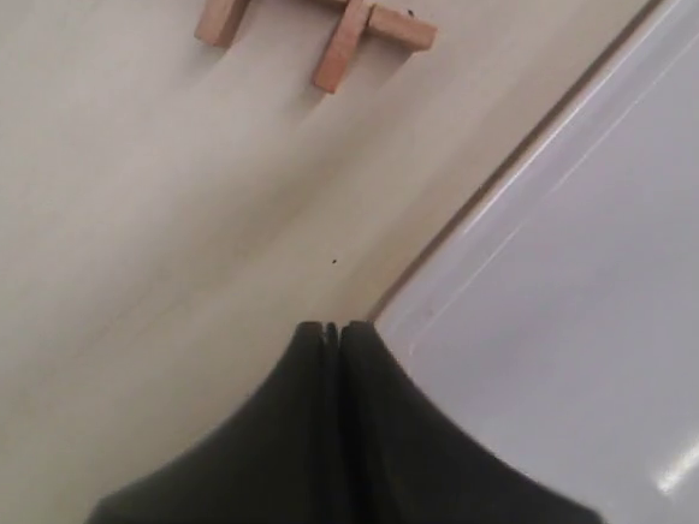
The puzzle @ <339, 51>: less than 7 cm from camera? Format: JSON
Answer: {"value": false}
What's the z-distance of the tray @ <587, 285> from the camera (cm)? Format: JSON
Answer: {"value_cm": 20.0}
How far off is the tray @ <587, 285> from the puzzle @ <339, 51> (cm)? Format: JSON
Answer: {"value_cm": 11.3}
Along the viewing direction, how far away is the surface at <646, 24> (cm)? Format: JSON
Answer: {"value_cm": 17.5}
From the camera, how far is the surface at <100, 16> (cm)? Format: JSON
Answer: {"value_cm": 16.8}
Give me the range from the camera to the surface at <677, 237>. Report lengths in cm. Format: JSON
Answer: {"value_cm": 19.7}
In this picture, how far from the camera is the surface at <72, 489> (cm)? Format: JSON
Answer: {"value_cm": 21.2}
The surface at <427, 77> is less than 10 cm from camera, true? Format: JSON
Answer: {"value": false}
